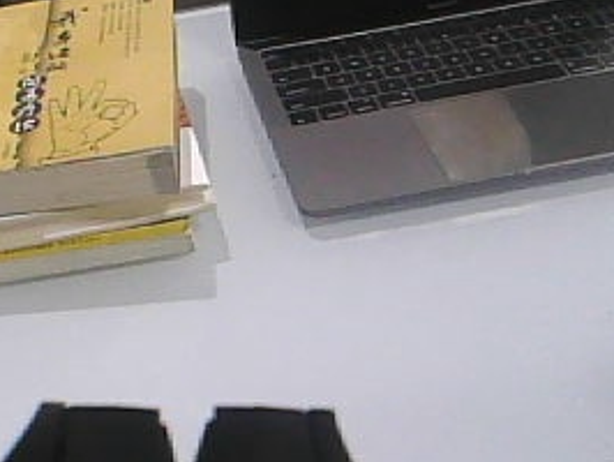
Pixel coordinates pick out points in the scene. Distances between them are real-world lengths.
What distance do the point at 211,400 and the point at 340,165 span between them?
0.191 meters

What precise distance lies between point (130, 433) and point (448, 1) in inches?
28.82

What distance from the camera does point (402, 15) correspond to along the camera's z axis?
80.5cm

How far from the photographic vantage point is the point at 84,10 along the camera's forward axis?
72.0 cm

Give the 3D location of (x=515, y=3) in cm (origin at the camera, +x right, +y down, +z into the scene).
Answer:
(14.4, -15.8, 81.3)

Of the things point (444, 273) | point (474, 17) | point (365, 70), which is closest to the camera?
point (444, 273)

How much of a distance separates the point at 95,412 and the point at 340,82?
637 mm

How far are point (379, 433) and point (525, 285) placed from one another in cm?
12.4

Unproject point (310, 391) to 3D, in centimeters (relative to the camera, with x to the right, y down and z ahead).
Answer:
(0.1, 7.4, 52.6)

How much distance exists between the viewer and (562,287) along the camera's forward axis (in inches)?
22.72

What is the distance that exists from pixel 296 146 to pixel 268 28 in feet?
0.462

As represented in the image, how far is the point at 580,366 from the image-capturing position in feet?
1.743

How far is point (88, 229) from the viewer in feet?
1.977

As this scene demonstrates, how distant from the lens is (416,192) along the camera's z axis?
635 millimetres

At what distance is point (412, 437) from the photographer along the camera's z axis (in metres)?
0.499

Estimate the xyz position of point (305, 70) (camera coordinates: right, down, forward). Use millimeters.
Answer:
(-1, -106, 754)

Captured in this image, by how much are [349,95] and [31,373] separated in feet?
0.943

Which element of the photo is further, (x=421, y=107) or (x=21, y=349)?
(x=421, y=107)

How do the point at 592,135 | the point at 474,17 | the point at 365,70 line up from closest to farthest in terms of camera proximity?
the point at 592,135 → the point at 365,70 → the point at 474,17

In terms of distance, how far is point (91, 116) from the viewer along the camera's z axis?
0.610m

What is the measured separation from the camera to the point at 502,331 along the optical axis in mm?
553

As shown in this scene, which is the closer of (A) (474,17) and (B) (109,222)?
(B) (109,222)
